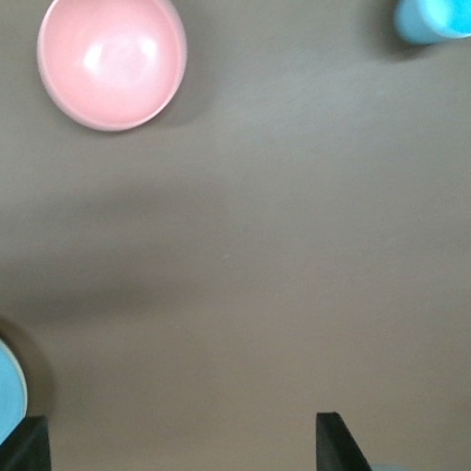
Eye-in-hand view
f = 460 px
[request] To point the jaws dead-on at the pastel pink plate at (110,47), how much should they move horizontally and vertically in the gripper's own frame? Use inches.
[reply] 3.5 in to the left, then 9.1 in up
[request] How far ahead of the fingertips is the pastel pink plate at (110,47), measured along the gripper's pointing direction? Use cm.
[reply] around 31.7 cm
